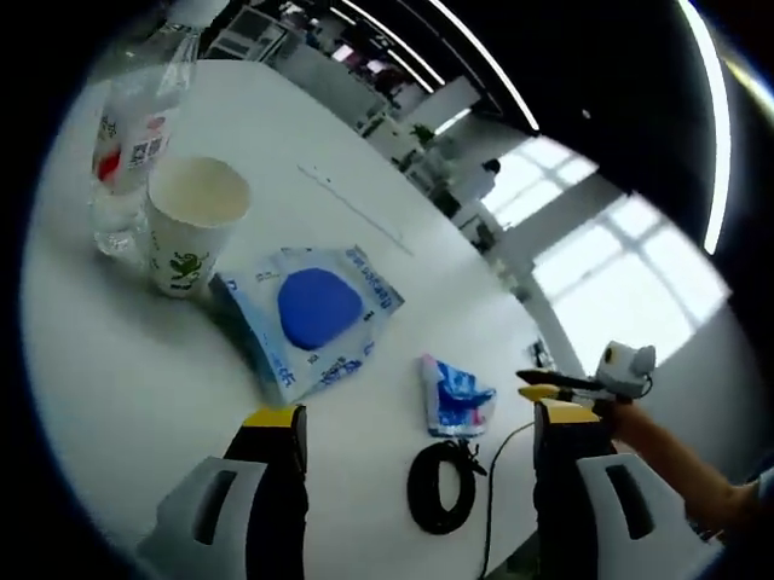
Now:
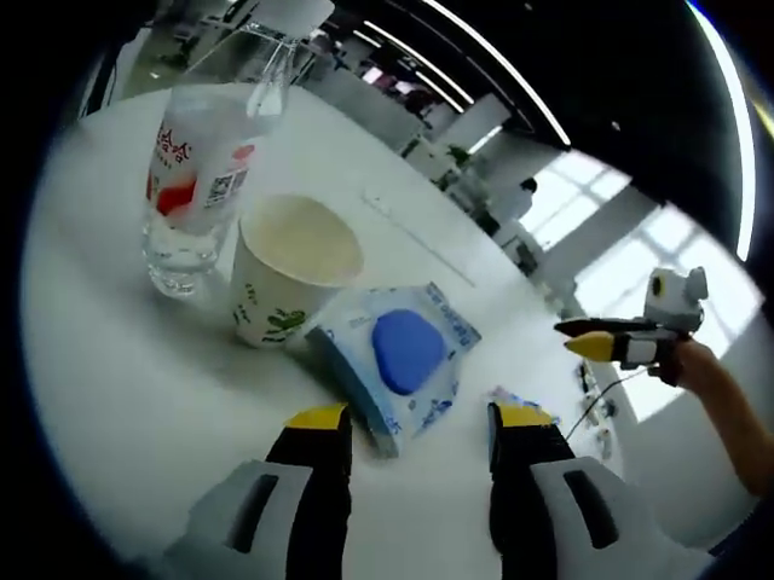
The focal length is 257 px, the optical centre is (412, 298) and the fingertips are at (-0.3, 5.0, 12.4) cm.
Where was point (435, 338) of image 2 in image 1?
[352, 299]
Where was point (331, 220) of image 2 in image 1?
[233, 178]
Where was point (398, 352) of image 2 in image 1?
[306, 308]
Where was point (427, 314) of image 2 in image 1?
[346, 275]
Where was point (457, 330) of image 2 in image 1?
[378, 292]
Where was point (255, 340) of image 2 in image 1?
[166, 287]
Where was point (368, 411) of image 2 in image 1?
[259, 360]
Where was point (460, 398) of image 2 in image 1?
[375, 359]
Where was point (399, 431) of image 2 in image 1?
[292, 383]
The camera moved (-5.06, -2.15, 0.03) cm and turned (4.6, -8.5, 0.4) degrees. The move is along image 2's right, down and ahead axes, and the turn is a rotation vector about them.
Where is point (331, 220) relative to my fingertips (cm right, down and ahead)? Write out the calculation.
Match in image 1: (233, 178)
Lens distortion: too large to triangulate
Estimated depth ≈ 14.8 cm
Right of the camera ≈ -5.0 cm
Down from the camera ≈ -4.8 cm
Offset = (right, down, depth) - fingertips = (-5.0, -4.8, 14.8) - (-0.3, 5.0, 12.4) = (-4.7, -9.8, 2.4) cm
Would closing now pinch that exact spot? no
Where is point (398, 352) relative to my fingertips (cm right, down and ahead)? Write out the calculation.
Match in image 1: (306, 308)
Lens distortion: too large to triangulate
Estimated depth ≈ 22.4 cm
Right of the camera = (x - centre x) * depth / focal length = (398 - 412) * 22.4 / 257 = -1.2 cm
Down from the camera = (y - centre y) * depth / focal length = (352 - 298) * 22.4 / 257 = 4.7 cm
Offset = (right, down, depth) - fingertips = (-1.2, 4.7, 22.4) - (-0.3, 5.0, 12.4) = (-0.9, -0.3, 10.0) cm
Would closing now pinch that exact spot? no
